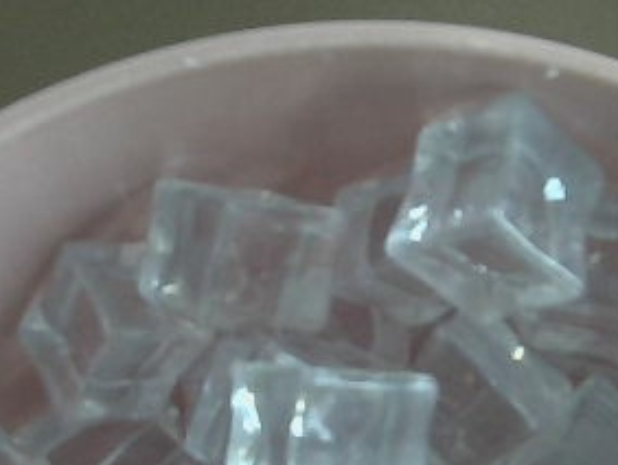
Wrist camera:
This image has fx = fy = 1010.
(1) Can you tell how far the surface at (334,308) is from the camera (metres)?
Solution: 0.156 m.
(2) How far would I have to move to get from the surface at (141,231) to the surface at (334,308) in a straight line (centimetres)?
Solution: 3.2 cm.
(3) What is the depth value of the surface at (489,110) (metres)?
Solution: 0.142 m.
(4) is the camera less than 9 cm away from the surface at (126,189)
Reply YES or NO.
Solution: NO.
